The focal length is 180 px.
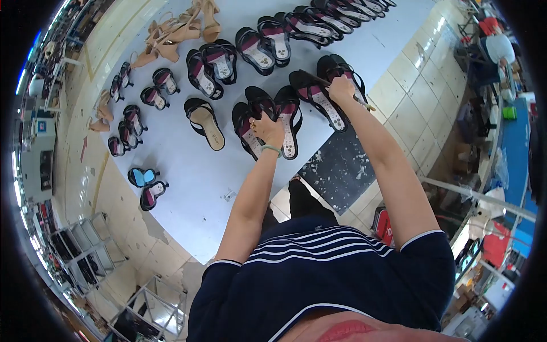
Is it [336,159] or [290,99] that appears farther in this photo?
[336,159]

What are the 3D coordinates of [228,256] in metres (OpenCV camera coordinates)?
(-0.083, 0.161, 0.260)

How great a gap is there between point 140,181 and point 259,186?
629 mm

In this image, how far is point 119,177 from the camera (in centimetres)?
148.9

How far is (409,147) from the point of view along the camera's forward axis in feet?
4.156

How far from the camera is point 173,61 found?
0.576 meters

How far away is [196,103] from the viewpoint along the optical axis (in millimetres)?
588

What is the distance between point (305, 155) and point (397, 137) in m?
1.183

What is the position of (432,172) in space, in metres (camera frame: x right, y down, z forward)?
(1.572, 0.106, 1.242)

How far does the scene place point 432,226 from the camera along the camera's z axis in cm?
17.3

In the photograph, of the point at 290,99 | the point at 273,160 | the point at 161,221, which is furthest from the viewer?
the point at 161,221

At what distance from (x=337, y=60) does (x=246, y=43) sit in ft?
1.149

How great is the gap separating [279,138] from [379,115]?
1211 millimetres

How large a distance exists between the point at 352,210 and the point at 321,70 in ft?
3.915

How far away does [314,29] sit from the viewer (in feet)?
1.514

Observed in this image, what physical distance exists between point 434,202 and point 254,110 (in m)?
1.637

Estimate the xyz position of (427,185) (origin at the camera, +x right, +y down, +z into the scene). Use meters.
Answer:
(1.579, 0.251, 1.304)

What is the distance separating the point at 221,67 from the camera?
483 millimetres

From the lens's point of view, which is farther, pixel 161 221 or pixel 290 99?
pixel 161 221

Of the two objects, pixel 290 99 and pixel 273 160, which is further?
pixel 290 99

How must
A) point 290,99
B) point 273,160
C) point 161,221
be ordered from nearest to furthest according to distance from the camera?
point 273,160
point 290,99
point 161,221

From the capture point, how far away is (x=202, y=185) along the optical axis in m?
0.633

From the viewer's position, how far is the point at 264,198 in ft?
1.308
